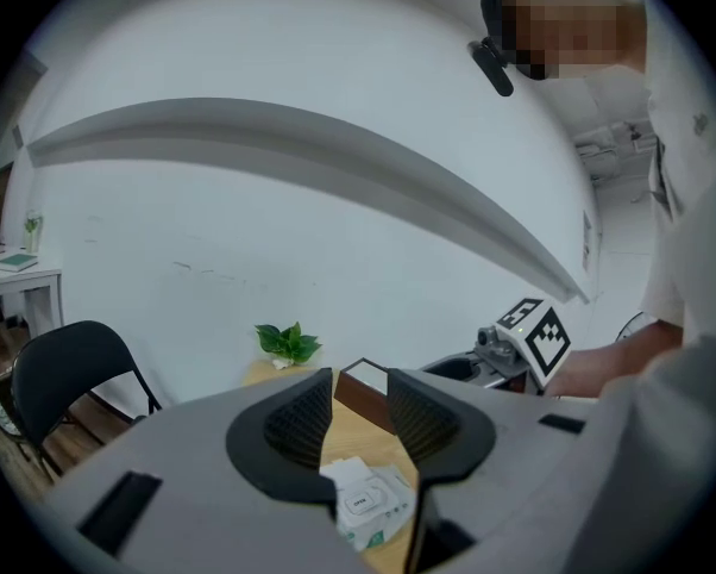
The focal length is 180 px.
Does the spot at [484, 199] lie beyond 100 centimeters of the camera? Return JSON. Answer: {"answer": false}
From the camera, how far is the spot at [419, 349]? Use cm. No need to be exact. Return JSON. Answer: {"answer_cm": 73}
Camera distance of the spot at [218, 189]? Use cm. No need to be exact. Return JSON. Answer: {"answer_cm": 47}
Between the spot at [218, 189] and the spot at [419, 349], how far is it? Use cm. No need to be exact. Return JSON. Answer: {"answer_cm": 97}
